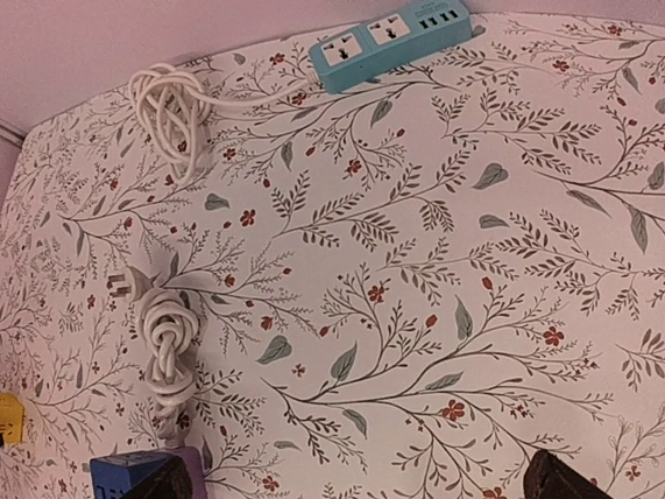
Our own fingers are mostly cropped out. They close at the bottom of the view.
(1) Is the cube at (117, 472) left or right of the robot hand?
Solution: left
(2) Is the teal power strip at (423, 28) left or right of the robot hand?
Solution: right
(3) vertical distance from gripper axis to the cube at (117, 472) (gripper frame)?
Solution: 14.6 centimeters down
(4) in gripper-cam coordinates, is the teal power strip at (423, 28) an up move or a down move?
Solution: up
(5) How far does the TCP still need to travel forward to reach the level of the teal power strip at (423, 28)?
Solution: 32.0 centimeters
